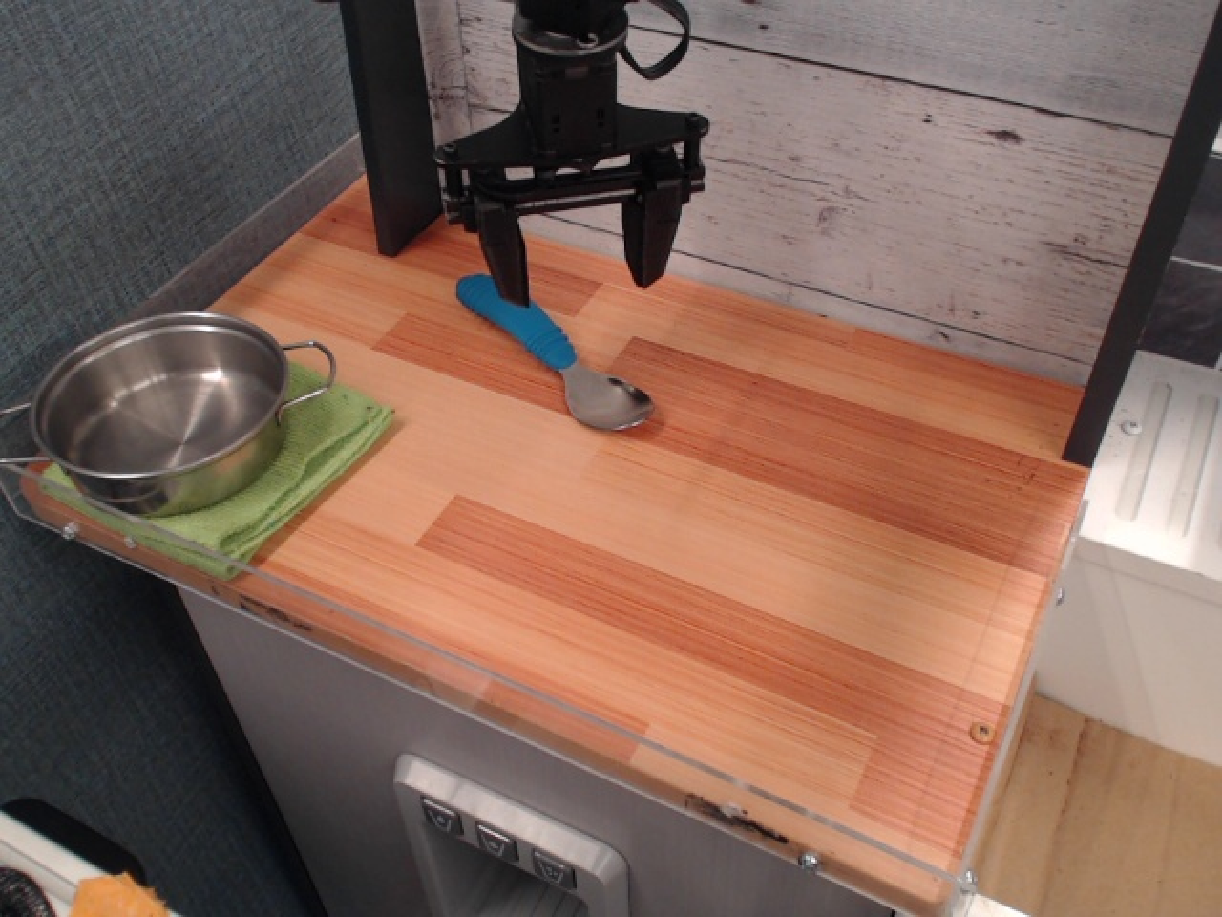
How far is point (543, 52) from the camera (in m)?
0.385
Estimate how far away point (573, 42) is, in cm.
38.8
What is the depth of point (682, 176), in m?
0.447
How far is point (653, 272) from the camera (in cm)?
46.9
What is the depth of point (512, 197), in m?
0.438
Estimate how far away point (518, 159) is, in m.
0.421
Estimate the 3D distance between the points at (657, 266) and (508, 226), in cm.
6.6
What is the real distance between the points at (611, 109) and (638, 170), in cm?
3.9
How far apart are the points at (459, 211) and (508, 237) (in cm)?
2.1
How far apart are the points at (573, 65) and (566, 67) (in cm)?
0.3
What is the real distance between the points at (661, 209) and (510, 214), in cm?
5.8
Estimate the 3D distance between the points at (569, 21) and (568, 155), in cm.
5.2
